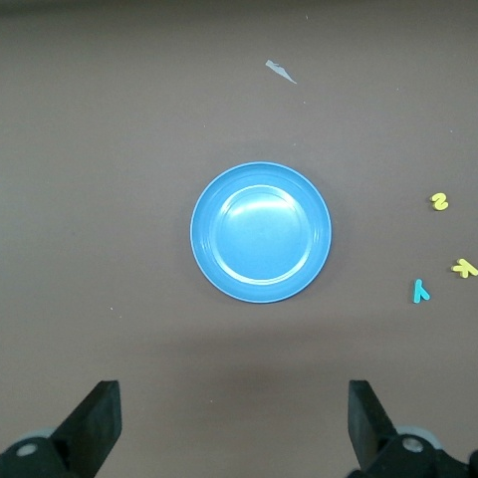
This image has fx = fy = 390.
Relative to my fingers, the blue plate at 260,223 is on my right.
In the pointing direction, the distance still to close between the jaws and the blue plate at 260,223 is 39.9 centimeters.
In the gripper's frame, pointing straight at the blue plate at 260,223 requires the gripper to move up.
